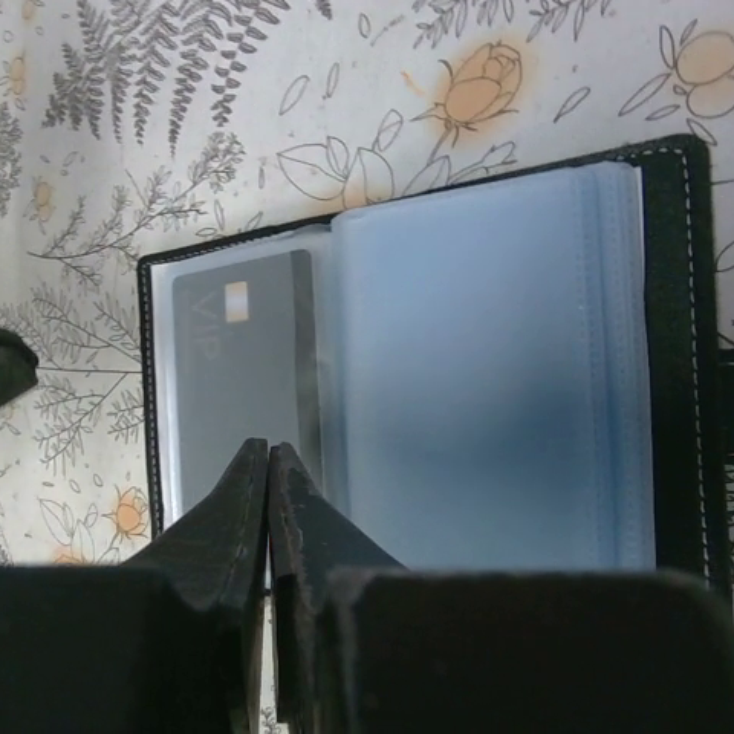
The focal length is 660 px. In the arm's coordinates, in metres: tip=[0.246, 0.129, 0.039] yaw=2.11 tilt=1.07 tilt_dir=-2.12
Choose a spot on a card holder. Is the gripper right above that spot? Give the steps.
Card holder: at (678, 274)
Going straight down, the gripper lands at: (329, 447)
Offset right in the image ~ 0.075 m
Offset up in the image ~ 0.036 m
Image right, in the arm's axes = (cos(yaw), sin(yaw)) = (cos(2.11), sin(2.11)) = (-0.513, 0.858)
Image up, in the arm's axes = (-sin(yaw), cos(yaw)) = (-0.858, -0.513)
Move = offset right * image right + offset up * image up = 0.075 * (-0.513, 0.858) + 0.036 * (-0.858, -0.513) = (-0.069, 0.046) m
New position = tip + move = (0.246, 0.129) + (-0.069, 0.046) = (0.177, 0.175) m
Distance to move = sqrt((-0.069)**2 + 0.046**2) = 0.083 m
Lined up (within 0.02 m)? 0.083 >= 0.02, so no
